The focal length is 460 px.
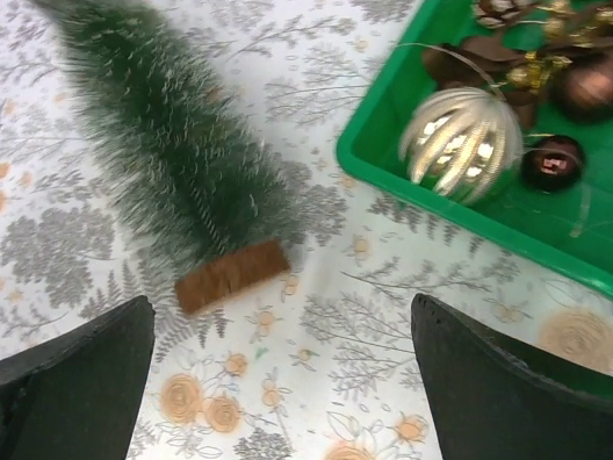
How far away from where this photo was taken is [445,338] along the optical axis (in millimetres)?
120

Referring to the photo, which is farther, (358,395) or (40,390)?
(358,395)

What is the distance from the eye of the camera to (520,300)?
0.306m

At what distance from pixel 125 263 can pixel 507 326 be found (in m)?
0.324

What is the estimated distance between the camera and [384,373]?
12.60 inches

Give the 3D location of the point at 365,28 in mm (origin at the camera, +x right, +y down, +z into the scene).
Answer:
(50, -173, 401)

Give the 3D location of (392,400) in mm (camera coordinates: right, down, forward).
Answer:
(60, 118, 314)

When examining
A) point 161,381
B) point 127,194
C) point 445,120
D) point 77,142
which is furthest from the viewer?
point 77,142

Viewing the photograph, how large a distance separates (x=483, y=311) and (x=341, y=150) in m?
0.145

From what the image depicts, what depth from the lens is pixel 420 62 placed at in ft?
1.081

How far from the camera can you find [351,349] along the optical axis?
1.089 feet

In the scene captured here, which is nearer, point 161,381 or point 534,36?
point 534,36

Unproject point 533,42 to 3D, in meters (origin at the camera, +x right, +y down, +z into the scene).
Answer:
(0.167, -0.138, 0.346)

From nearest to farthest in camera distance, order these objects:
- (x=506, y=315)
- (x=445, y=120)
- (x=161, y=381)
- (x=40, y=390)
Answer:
(x=40, y=390)
(x=445, y=120)
(x=506, y=315)
(x=161, y=381)

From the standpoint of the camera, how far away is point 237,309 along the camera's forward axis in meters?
0.368

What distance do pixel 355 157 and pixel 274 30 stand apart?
0.199 metres

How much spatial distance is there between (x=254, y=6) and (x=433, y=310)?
40.7cm

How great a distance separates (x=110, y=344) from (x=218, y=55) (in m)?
0.392

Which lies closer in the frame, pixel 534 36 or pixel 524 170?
pixel 524 170

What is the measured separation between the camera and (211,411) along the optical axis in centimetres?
35.2

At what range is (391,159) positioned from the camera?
35.4 cm

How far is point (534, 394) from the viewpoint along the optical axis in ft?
0.251

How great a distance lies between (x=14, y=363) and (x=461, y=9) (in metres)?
0.362
